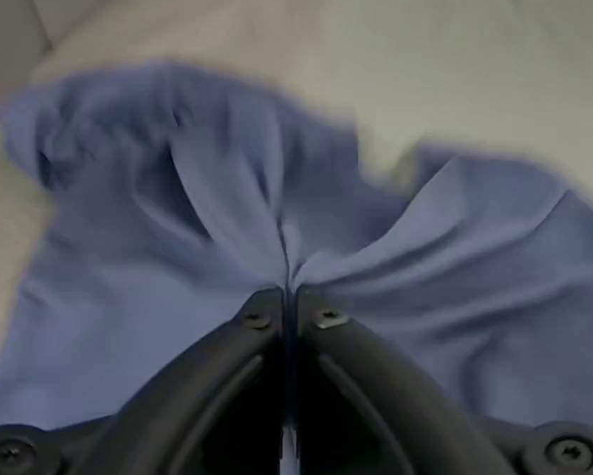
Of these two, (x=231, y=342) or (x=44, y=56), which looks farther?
(x=44, y=56)

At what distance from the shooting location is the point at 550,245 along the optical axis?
25.4cm

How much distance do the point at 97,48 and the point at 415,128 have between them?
25.7 centimetres

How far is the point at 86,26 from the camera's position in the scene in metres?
0.272

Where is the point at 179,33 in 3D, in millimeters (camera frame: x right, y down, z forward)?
(-94, -157, 278)

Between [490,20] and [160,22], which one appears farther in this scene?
[490,20]

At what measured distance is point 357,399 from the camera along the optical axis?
0.073 m

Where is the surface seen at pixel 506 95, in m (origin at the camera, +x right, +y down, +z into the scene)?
(0.188, -0.116, 0.309)

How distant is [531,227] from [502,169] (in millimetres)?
46

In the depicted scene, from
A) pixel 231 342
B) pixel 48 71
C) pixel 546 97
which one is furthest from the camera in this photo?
pixel 546 97

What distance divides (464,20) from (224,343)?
0.380 metres

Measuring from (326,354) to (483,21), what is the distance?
1.280 ft

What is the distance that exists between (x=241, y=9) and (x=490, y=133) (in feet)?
0.763

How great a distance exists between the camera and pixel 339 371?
8.0 centimetres

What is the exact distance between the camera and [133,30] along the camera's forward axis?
0.274 m

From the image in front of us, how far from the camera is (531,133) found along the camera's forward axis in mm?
301

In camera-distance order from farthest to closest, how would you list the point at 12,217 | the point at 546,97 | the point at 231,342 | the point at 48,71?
the point at 546,97 > the point at 48,71 > the point at 12,217 > the point at 231,342

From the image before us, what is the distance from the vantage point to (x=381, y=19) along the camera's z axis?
312mm

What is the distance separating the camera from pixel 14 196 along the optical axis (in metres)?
0.229

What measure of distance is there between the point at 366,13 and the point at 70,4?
27.5 centimetres

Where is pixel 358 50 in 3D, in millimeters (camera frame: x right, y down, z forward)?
(52, -149, 298)

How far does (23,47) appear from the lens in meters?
0.260

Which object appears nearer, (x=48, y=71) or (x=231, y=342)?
(x=231, y=342)
